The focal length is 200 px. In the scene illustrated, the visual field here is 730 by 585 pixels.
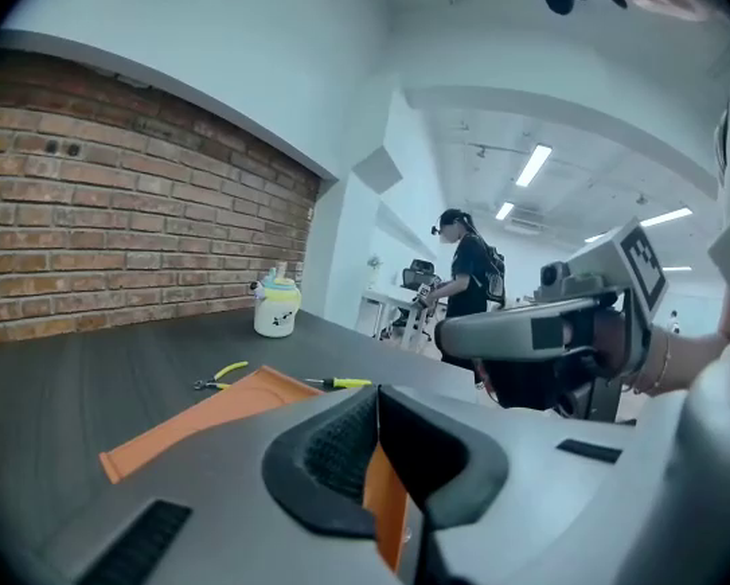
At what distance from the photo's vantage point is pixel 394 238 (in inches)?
95.21

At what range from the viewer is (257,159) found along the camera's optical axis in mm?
699

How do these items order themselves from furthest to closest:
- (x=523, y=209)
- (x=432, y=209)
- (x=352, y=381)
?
(x=523, y=209)
(x=432, y=209)
(x=352, y=381)

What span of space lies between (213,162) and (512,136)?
331.2 cm

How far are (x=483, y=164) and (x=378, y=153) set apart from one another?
3.141 metres

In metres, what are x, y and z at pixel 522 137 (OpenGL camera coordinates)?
(2.096, 2.083, -1.874)

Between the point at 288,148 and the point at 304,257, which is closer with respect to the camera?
the point at 288,148

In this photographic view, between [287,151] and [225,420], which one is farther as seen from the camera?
[287,151]

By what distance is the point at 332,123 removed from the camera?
0.835m

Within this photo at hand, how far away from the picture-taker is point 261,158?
71.4 centimetres

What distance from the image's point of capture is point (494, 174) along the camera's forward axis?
305.4 centimetres

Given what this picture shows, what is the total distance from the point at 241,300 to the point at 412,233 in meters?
2.189

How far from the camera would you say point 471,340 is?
4.40 inches

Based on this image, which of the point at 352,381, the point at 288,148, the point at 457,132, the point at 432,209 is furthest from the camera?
the point at 432,209

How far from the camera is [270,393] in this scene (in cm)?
25.0

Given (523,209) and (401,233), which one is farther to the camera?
(523,209)

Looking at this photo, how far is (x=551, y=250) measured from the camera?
420.5 centimetres

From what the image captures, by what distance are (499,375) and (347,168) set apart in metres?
1.133

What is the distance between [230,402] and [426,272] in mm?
2566

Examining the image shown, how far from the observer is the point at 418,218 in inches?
100.17

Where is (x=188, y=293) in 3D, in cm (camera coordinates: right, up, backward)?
(-64.2, -0.8, -61.3)

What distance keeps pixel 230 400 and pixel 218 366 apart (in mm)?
198

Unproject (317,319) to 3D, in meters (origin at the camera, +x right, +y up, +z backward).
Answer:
(-0.182, -0.104, -0.773)
